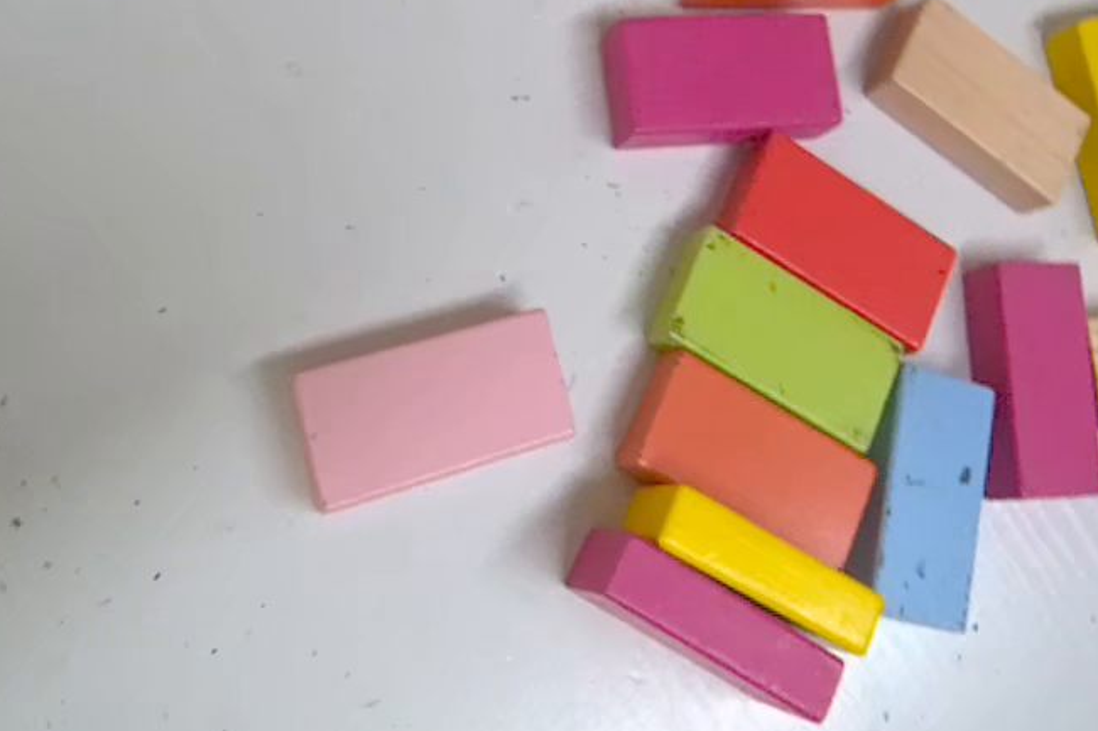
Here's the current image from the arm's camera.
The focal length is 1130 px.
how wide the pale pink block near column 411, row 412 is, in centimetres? 2.9 centimetres
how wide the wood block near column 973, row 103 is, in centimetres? 3.3 centimetres
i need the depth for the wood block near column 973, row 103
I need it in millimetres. 306 millimetres
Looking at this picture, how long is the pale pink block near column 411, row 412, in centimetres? 5.9 centimetres
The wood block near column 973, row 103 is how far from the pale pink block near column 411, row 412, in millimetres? 172 millimetres
